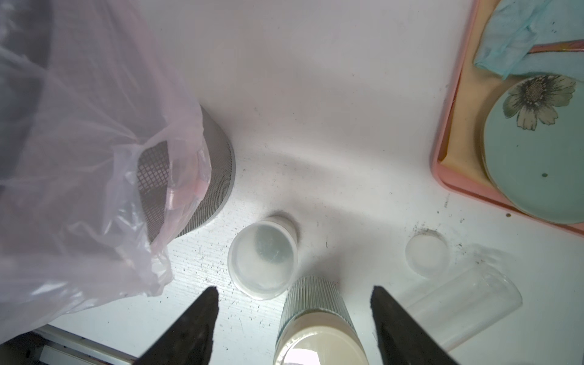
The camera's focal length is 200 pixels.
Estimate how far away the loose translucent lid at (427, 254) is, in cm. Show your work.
Physical span ≈ 6.4 cm
Edge pixels: (413, 270), (443, 237)
Span in the image = √((443 − 413)² + (270 − 237)²) = 45 px
Distance = focal length × physical span / span in the image = 200 × 6.4 / 45 = 28.4 cm
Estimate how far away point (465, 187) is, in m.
0.31
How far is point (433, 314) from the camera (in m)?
0.29
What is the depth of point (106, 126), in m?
0.08
